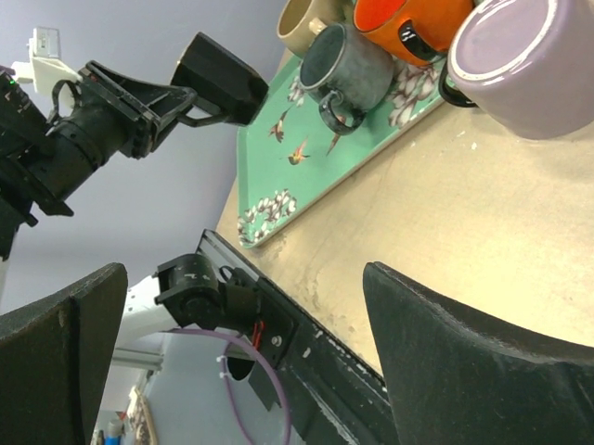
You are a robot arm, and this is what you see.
1. If I slice the image with a vertical cut through the gripper, which piece, right or left, would not contain the mauve mug @ (540, 64)?
a: right b: left
b
2. Which half of the photo should I crop off to keep the mauve mug @ (540, 64), left or right?
a: left b: right
a
